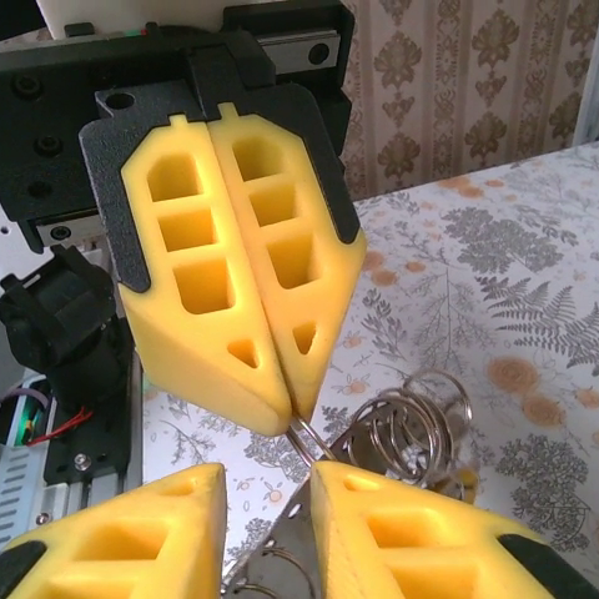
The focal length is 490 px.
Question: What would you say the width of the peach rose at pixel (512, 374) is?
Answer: 0.040m.

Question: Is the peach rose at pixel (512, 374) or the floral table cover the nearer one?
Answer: The peach rose.

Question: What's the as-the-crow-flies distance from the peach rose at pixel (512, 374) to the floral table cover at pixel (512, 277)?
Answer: 0.138m.

